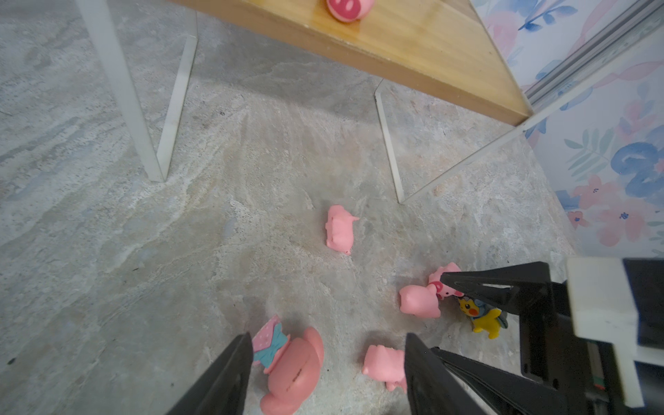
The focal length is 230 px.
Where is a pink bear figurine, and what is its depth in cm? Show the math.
Position in the image: (340, 219)
Opposite edges: (325, 225), (352, 232)
Size in the image = sqrt((352 - 325)**2 + (232 - 225)**2) = 28 px
True size ~ 2.9 cm
Depth = focal length * true size / size in the image = 230 * 2.9 / 28 = 23.8 cm
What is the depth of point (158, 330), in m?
0.173
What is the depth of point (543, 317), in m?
0.196
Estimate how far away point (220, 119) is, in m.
0.264
